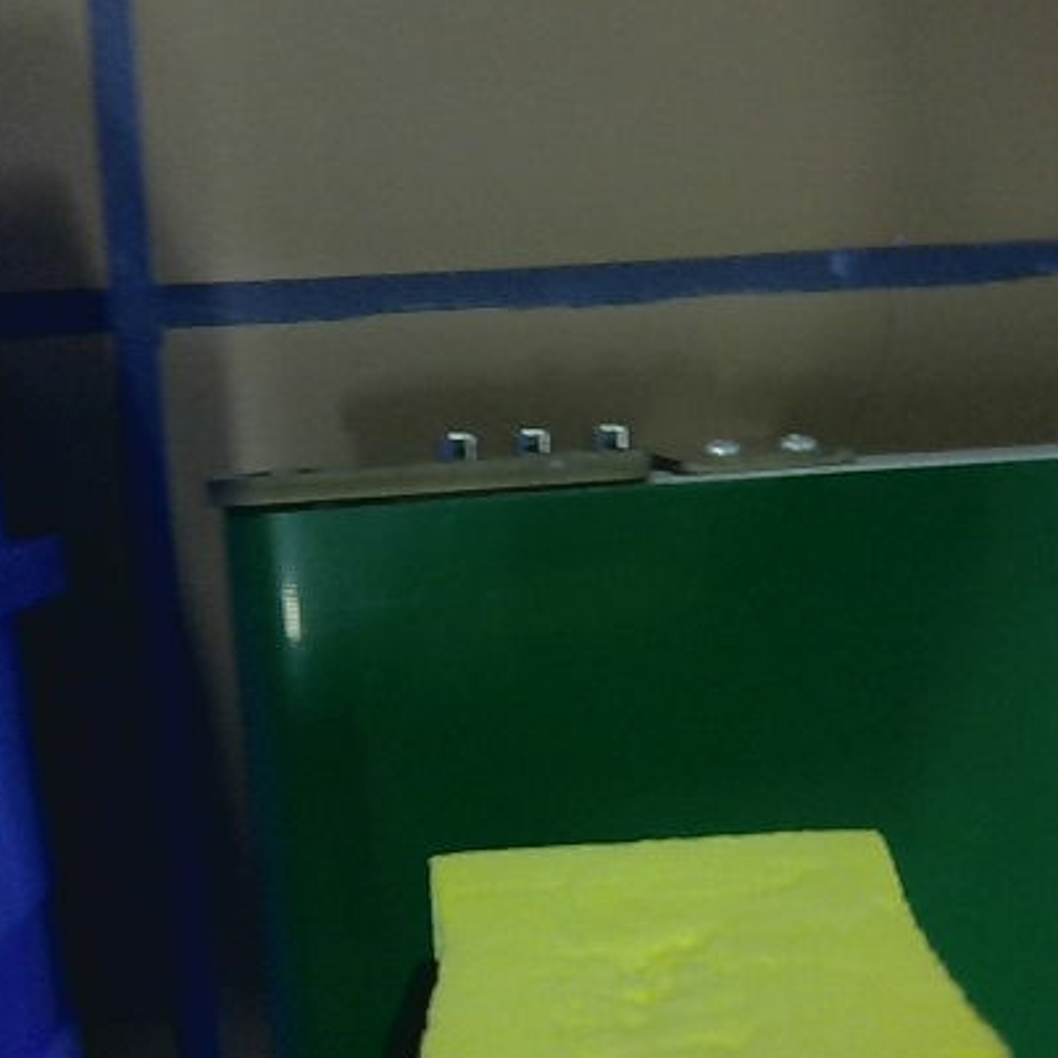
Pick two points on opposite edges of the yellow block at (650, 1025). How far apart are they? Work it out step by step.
True span ≈ 5.5 cm
Edge pixels: (430, 1025), (985, 1025)
Span in pixels = 985 − 430 = 555 px
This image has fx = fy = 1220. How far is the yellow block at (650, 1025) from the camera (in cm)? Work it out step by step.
Depth = focal length × true span / span in pixels = 1220 × 5.5 / 555 = 12.1 cm
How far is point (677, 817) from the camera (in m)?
0.23
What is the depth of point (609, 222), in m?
0.29
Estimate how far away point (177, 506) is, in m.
0.29
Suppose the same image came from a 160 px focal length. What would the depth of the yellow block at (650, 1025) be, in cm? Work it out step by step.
Depth = focal length × true span / span in pixels = 160 × 5.5 / 555 = 1.6 cm
